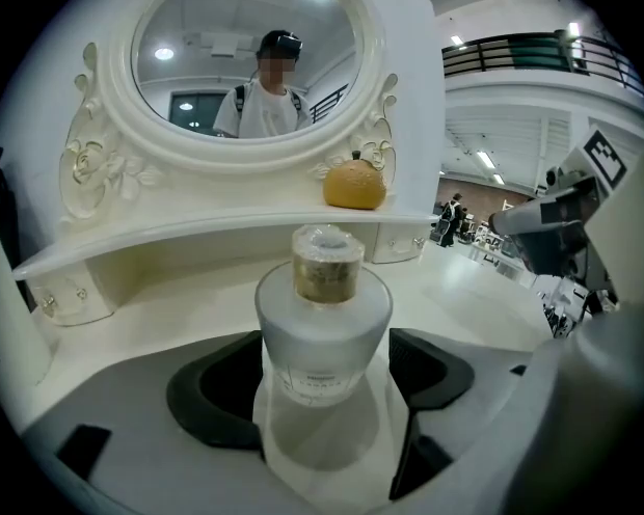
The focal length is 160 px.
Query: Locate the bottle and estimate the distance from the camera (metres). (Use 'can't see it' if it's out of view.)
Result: x=323, y=331, 0.07m
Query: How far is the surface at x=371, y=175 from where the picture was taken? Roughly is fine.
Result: 0.20m
